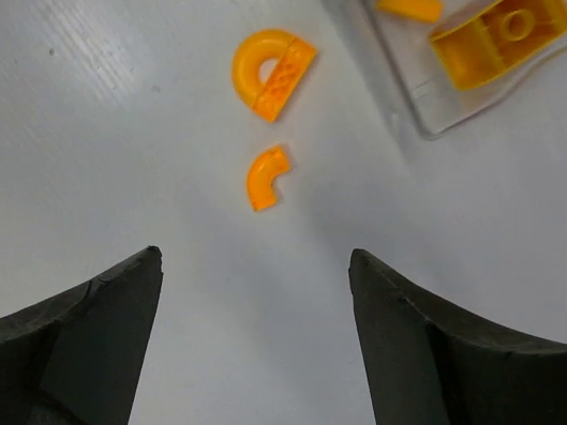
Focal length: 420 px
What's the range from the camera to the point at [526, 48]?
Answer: 20.2 cm
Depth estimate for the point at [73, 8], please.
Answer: 23.0 cm
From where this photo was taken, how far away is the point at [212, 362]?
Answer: 31.5 cm
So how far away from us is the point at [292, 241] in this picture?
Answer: 28.2 cm
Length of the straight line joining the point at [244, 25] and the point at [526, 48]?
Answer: 14.5 cm
